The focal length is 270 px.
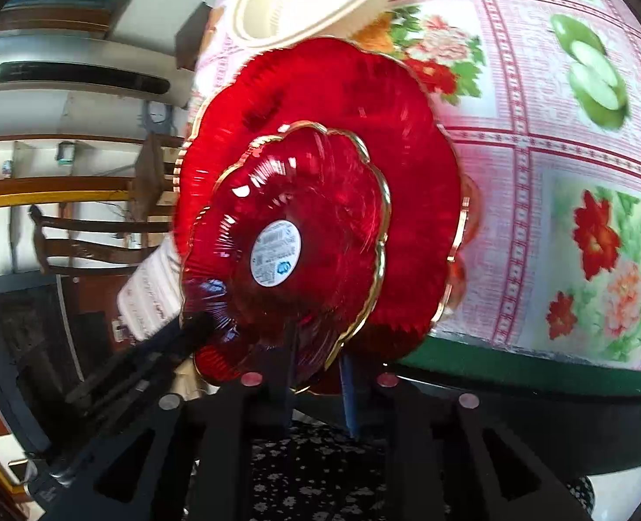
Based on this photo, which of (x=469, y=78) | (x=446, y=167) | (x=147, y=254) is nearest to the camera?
(x=446, y=167)

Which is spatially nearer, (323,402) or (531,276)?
(531,276)

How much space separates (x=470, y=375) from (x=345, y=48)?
0.178 m

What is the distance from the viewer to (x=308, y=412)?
0.187 meters

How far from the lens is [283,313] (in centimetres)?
14.9

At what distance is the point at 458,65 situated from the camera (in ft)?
0.346

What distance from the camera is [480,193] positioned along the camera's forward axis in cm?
11.3

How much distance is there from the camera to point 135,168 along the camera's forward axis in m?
1.079

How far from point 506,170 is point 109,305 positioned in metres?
2.066

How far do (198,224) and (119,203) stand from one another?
74.19 inches

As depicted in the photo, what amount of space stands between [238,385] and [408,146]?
0.105m

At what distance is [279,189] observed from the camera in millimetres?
158

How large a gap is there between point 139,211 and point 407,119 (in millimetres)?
1459

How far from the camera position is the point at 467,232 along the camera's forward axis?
0.118 meters

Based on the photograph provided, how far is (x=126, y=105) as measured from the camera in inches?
51.42

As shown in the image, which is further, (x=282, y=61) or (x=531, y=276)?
(x=282, y=61)

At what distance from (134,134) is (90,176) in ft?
1.509

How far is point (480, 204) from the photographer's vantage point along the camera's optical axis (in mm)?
113

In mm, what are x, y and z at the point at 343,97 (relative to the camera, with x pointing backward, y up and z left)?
(-114, 80, -11)

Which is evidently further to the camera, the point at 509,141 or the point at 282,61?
the point at 282,61

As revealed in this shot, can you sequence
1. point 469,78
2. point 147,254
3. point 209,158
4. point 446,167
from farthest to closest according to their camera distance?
1. point 147,254
2. point 209,158
3. point 469,78
4. point 446,167

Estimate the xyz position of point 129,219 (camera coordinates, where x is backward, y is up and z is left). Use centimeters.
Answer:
(-146.1, 27.7, 127.4)

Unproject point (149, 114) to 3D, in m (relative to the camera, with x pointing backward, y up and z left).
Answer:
(-1.454, 1.070, 1.241)
